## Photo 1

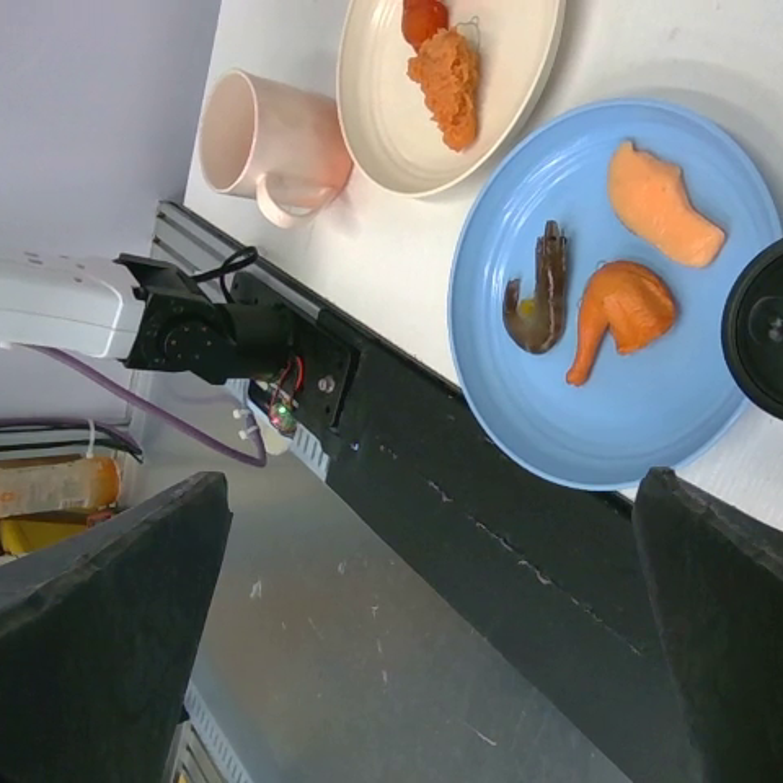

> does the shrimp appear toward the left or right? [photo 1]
Right
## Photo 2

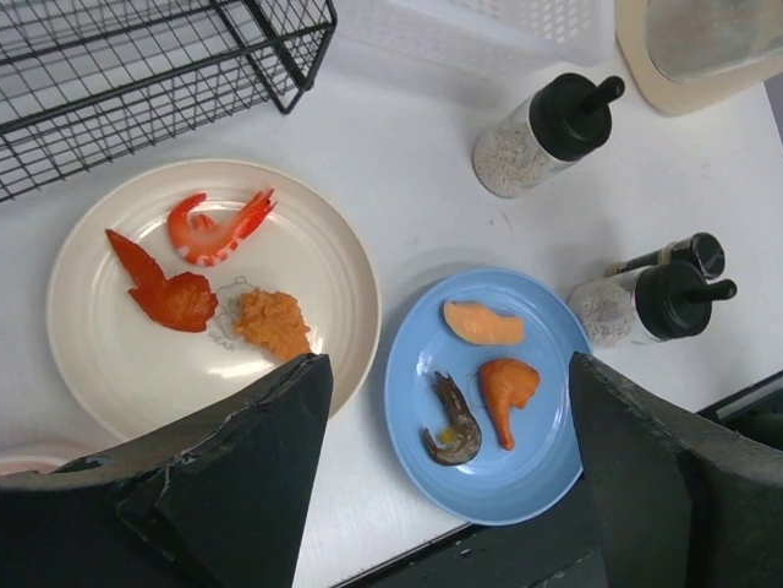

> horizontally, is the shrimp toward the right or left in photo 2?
Left
